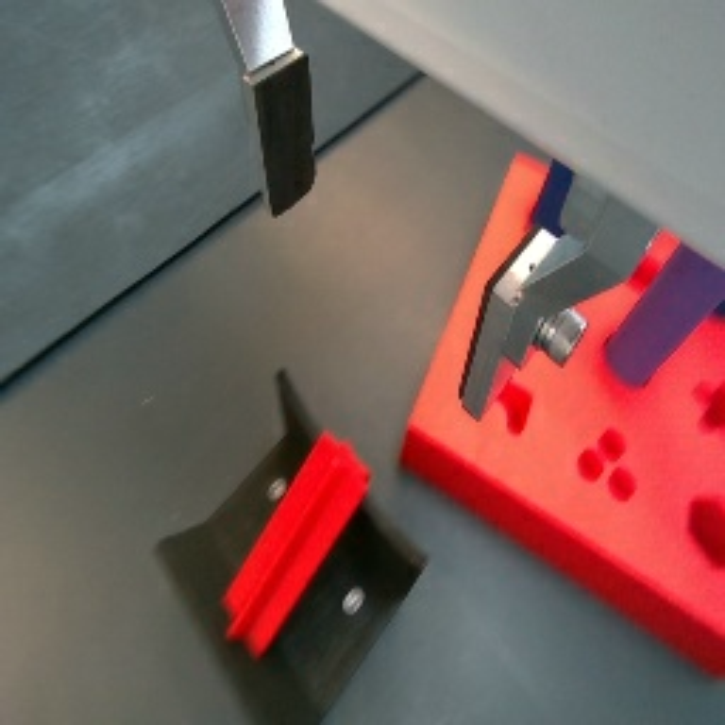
the point at x=403, y=440 vs the point at x=216, y=683, which is further away
The point at x=403, y=440.
the point at x=570, y=624 vs the point at x=185, y=352, which is further away
The point at x=185, y=352.
the point at x=647, y=344 vs the point at x=709, y=267, which is further away
The point at x=647, y=344.
Check: the point at x=120, y=77 nearer than 19 centimetres to camera? Return a boolean.
False
How far would I have to move to get from the point at x=570, y=624 to the point at x=216, y=683 in a straight line?
22.9 centimetres.
